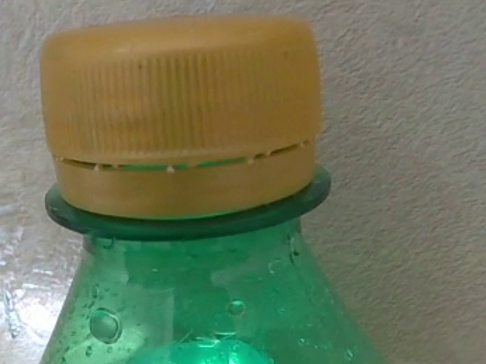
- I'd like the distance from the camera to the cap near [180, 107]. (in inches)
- approximately 2.2 in
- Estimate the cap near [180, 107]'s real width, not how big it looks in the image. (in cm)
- approximately 2.1 cm
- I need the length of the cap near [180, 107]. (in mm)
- approximately 33 mm
